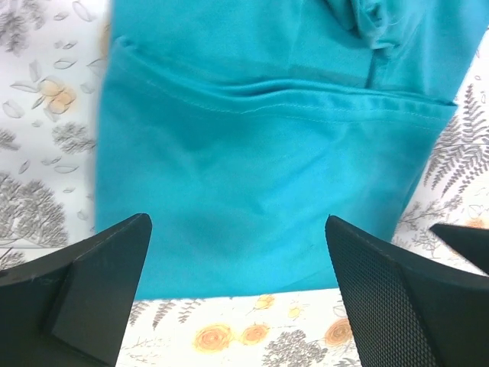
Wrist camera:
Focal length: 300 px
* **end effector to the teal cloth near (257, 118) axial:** 7.0 cm
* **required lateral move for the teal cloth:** right
